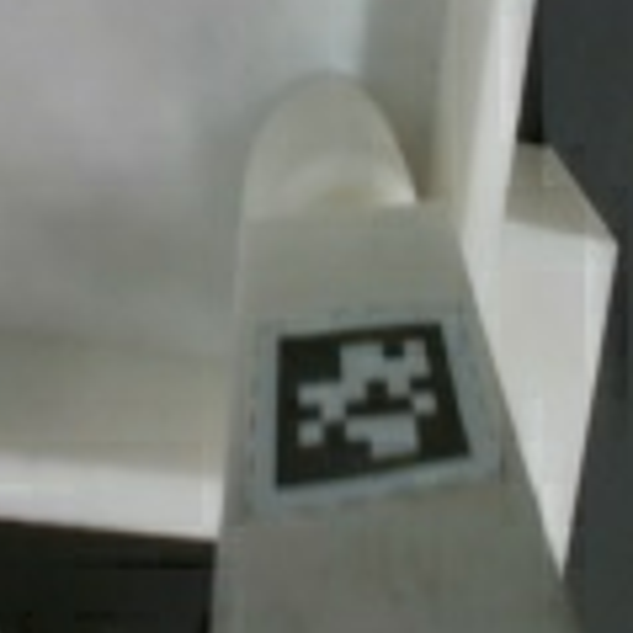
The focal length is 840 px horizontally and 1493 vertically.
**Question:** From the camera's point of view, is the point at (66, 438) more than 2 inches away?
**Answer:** Yes.

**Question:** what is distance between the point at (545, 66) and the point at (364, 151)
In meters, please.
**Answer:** Approx. 0.040 meters.

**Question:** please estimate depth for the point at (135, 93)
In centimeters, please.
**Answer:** Approx. 15.3 centimeters.

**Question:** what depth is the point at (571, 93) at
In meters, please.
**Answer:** Approx. 0.166 meters.

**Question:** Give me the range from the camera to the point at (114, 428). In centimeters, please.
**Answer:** Approx. 16.1 centimeters.

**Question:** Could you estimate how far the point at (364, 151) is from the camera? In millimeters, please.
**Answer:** Approx. 152 millimeters.

